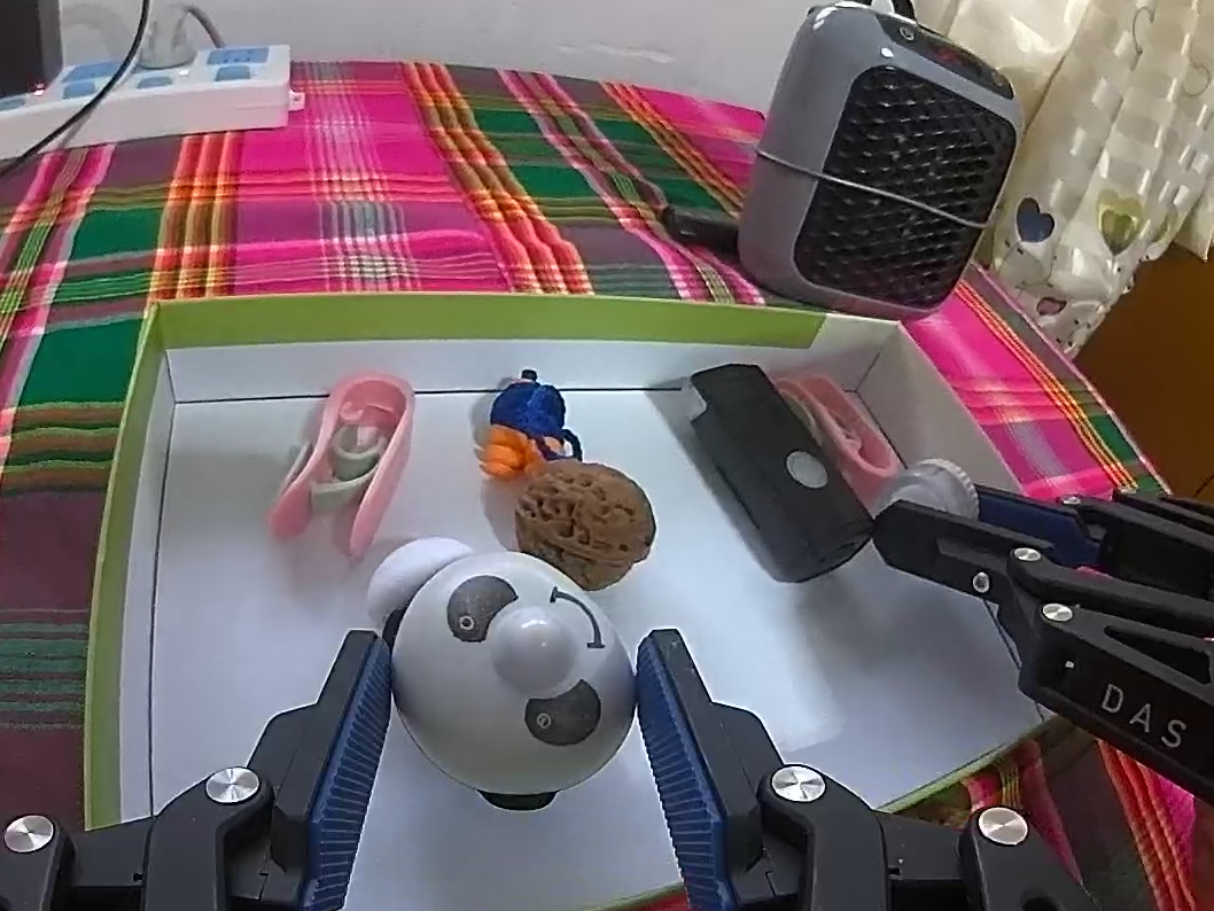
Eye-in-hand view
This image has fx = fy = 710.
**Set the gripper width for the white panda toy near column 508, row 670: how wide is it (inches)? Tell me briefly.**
Width-wise, the white panda toy near column 508, row 670 comes in at 1.5 in.

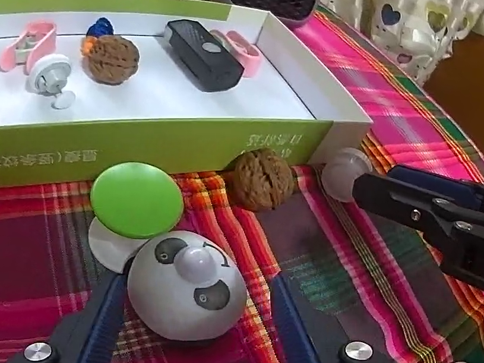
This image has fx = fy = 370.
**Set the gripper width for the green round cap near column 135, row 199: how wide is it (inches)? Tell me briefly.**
Width-wise, the green round cap near column 135, row 199 comes in at 1.3 in.

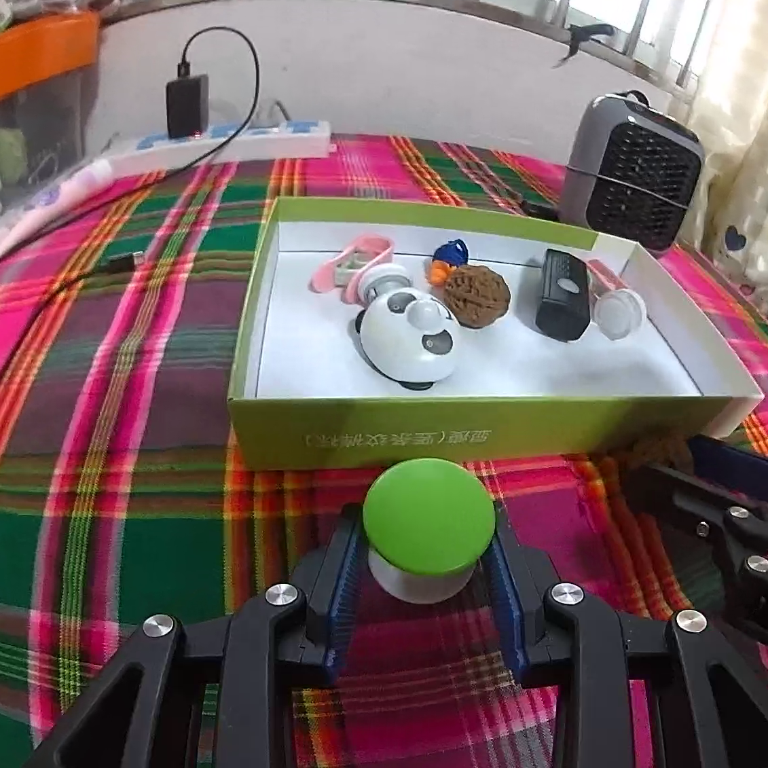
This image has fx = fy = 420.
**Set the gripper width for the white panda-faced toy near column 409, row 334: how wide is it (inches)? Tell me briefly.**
Width-wise, the white panda-faced toy near column 409, row 334 comes in at 1.5 in.

